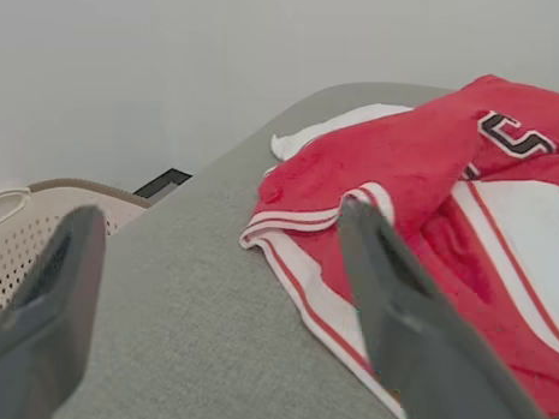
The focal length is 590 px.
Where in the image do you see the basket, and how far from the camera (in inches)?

<5, 245>, 33.3 in

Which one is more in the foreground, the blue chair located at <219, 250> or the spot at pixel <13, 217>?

no blue chair in this image

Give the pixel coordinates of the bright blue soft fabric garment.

bright blue soft fabric garment not visible

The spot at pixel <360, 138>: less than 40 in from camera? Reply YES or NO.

YES

